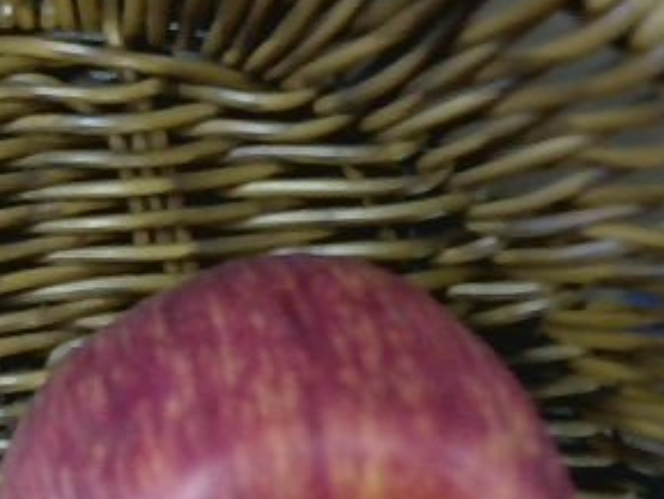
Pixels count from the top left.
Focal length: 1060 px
Q: For the point at (x=414, y=242) and the point at (x=44, y=403), whose distance to the camera is larger?
A: the point at (x=414, y=242)
Q: is the point at (x=506, y=63) more distant from the lens than the point at (x=437, y=238)
A: nope
Q: How far does the camera sit from the point at (x=338, y=111), in meters?
A: approx. 0.150 metres
Q: What depth does the camera see the point at (x=580, y=17) at, in meters?
A: approx. 0.122 metres
Q: How far is the point at (x=564, y=300) from me, looking through this camera, in meters?
A: approx. 0.163 metres
Q: So how far is the point at (x=414, y=242) from the point at (x=338, y=111), in meters?
A: approx. 0.023 metres
